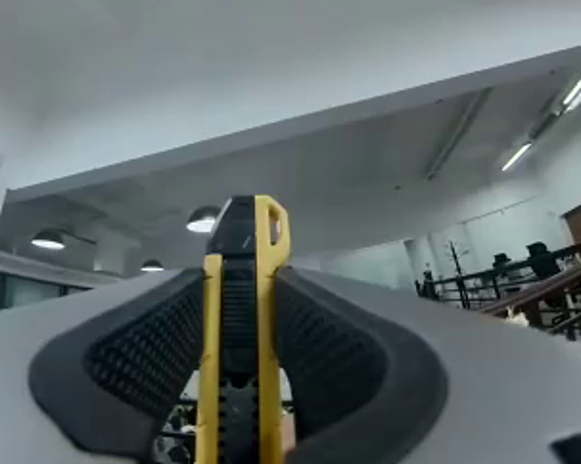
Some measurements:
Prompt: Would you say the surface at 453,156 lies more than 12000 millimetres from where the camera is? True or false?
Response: False

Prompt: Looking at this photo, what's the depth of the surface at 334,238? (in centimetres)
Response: 740.1 centimetres

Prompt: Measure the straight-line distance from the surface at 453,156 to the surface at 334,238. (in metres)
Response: 3.327 metres

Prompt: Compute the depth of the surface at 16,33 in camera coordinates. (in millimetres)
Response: 1632 millimetres

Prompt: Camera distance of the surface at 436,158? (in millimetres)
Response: 6179 millimetres

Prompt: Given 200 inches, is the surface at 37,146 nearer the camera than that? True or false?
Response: True

